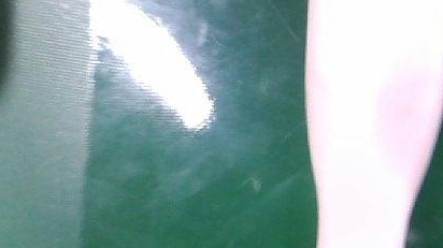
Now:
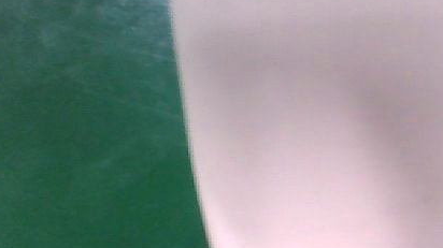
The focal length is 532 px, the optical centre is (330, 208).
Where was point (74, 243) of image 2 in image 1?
[143, 246]
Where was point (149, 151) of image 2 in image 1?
[213, 168]
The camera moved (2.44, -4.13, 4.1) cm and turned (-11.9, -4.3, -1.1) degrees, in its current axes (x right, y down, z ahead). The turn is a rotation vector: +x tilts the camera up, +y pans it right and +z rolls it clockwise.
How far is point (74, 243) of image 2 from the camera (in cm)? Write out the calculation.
Match in image 1: (143, 246)
Lens distortion: small
With the camera's turn undone = (143, 246) rotated by (11.9, 4.3, 1.1) degrees = (186, 132)
Disparity in x = 186 − 74 = 112 px
Pixels from centre = 186 − 330 = -144 px
Depth = (focal length × move right − pixels from centre × move ahead) ÷ disparity = (532 × 2.44 − (-144) × 4.1) ÷ 112 = (1298.08 − (-590.4)) ÷ 112 = 1888.48 ÷ 112 = 16.9 cm
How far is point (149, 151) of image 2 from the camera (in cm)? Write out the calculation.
Match in image 1: (213, 168)
Lens distortion: small
With the camera's turn undone = (213, 168) rotated by (11.9, 4.3, 1.1) degrees = (253, 53)
Disparity in x = 253 − 149 = 104 px
Pixels from centre = 253 − 330 = -77 px
Depth = (focal length × move right − pixels from centre × move ahead) ÷ disparity = (532 × 2.44 − (-77) × 4.1) ÷ 104 = (1298.08 − (-315.7)) ÷ 104 = 1613.78 ÷ 104 = 15.5 cm
